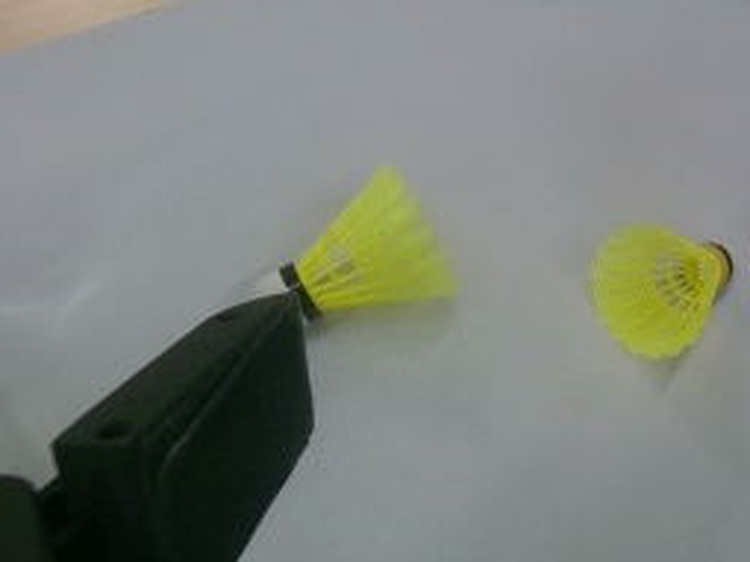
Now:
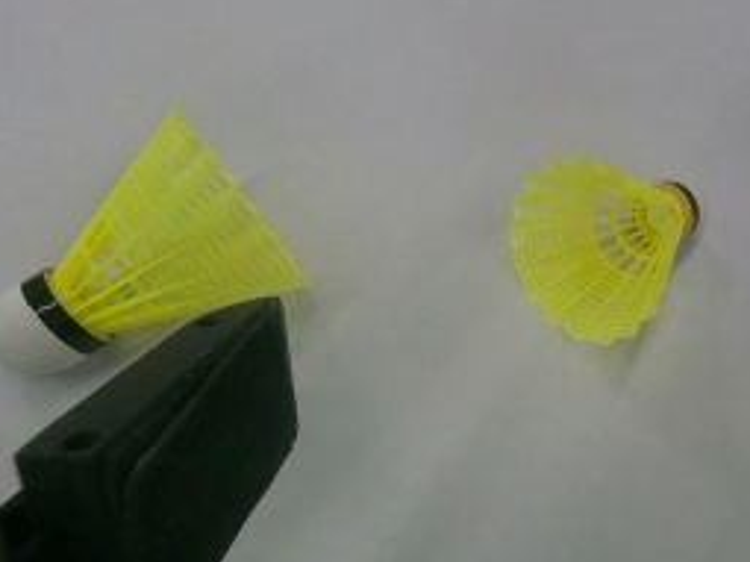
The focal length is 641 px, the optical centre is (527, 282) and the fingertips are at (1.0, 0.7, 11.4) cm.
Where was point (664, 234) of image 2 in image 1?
[705, 282]
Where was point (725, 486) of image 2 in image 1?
[733, 475]
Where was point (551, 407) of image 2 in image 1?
[611, 401]
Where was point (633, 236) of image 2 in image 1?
[681, 281]
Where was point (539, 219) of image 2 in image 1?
[614, 261]
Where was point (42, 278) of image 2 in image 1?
[293, 266]
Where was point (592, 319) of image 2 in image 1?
[646, 339]
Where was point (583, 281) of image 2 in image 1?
[642, 310]
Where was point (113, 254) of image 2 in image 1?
[342, 258]
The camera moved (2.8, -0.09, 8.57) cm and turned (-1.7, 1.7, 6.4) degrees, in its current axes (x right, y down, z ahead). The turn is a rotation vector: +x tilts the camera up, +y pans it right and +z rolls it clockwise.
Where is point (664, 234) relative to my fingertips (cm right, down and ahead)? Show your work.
Same point in image 1: (705, 282)
Lens distortion: small
Without the rotation = (705, 282) rotated by (1.7, -1.7, -6.4) degrees = (683, 244)
Shift in x = 683 - 664 = 19 px
Pixels from centre = 683 - 527 = 156 px
Depth = (focal length × move right - pixels from centre × move ahead) / shift = (641 × 2.8 - 156 × 8.57) / 19 = (1794.8 - 1336.92) / 19 = 457.88 / 19 = 24.1 cm
Right of the camera = (x - centre x) × depth / focal length = (664 - 527) × 24.1 / 641 = 5.2 cm
Down from the camera = (y - centre y) × depth / focal length = (234 - 282) × 24.1 / 641 = -1.8 cm
From the fingertips = (right, down, depth) - fingertips = (5.2, -1.8, 24.1) - (1.0, 0.7, 11.4) = (4.2, -2.5, 12.7) cm
Between the fingers? no
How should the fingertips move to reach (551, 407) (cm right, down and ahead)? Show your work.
Same point in image 1: (611, 401)
Lens distortion: small
Without the rotation = (611, 401) rotated by (1.7, -1.7, -6.4) degrees = (603, 372)
Shift in x = 603 - 551 = 52 px
Pixels from centre = 603 - 527 = 76 px
Depth = (focal length × move right - pixels from centre × move ahead) / shift = (641 × 2.8 - 76 × 8.57) / 52 = (1794.8 - 651.32) / 52 = 1143.48 / 52 = 22.0 cm
Right of the camera = (x - centre x) × depth / focal length = (551 - 527) × 22.0 / 641 = 0.8 cm
Down from the camera = (y - centre y) × depth / focal length = (407 - 282) × 22.0 / 641 = 4.3 cm
From the fingertips = (right, down, depth) - fingertips = (0.8, 4.3, 22.0) - (1.0, 0.7, 11.4) = (-0.2, 3.6, 10.6) cm
Between the fingers? no
